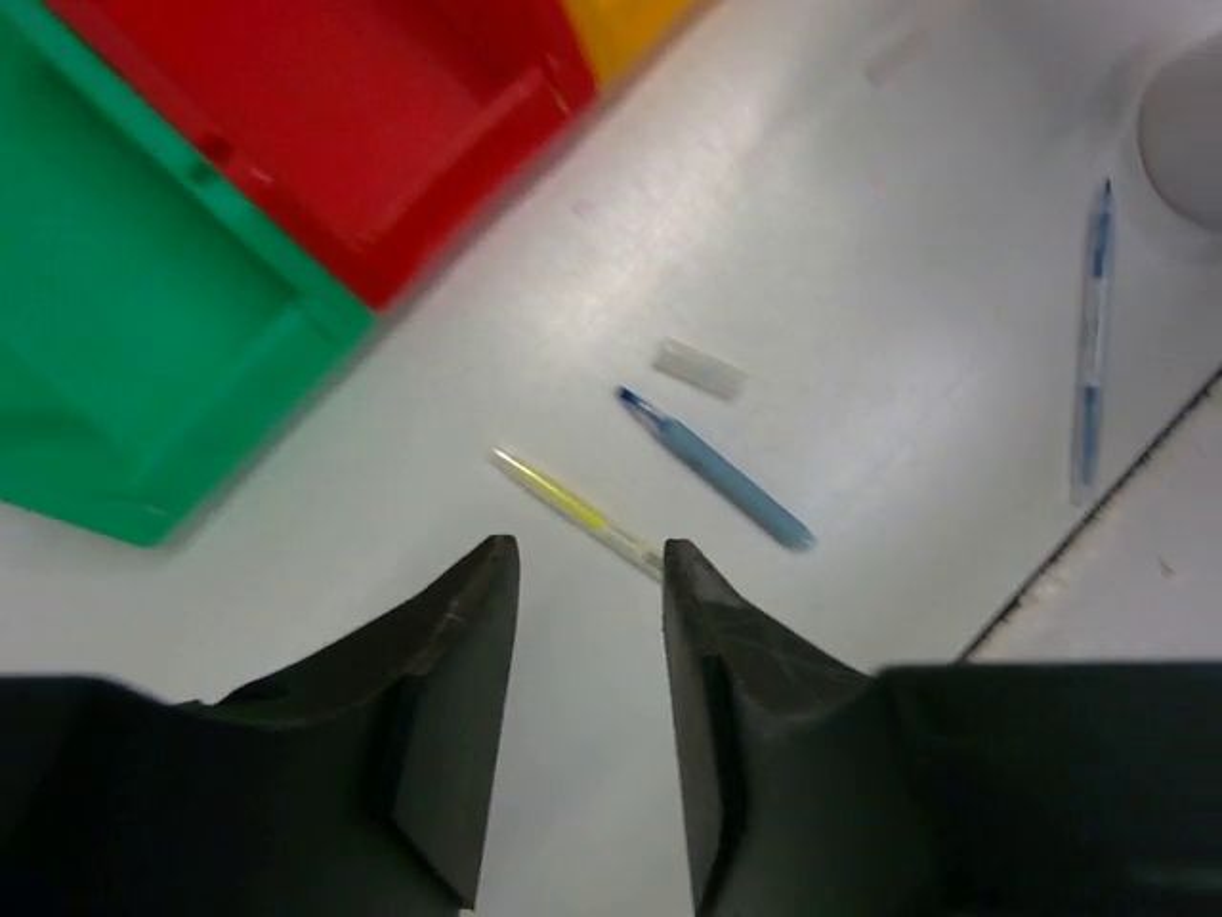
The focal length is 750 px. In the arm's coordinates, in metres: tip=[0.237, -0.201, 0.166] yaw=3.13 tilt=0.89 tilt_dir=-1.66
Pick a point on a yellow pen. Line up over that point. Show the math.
Yellow pen: at (575, 512)
Going straight down, the gripper lands at: (567, 506)
Offset right in the image ≈ 0.004 m
Offset up in the image ≈ -0.002 m
Image right, in the arm's axes = (cos(yaw), sin(yaw)) = (cos(3.13), sin(3.13)) = (-1.000, 0.012)
Image up, in the arm's axes = (-sin(yaw), cos(yaw)) = (-0.012, -1.000)
Move = offset right × image right + offset up × image up = 0.004 × (-1.000, 0.012) + (-0.002) × (-0.012, -1.000) = (-0.004, 0.002) m
Target = tip + move = (0.237, -0.201) + (-0.004, 0.002) = (0.233, -0.199) m
Distance to move = √((-0.004)² + 0.002²) = 0.004 m
Already lined up (within 0.02 m)? 0.004 < 0.02, so yes
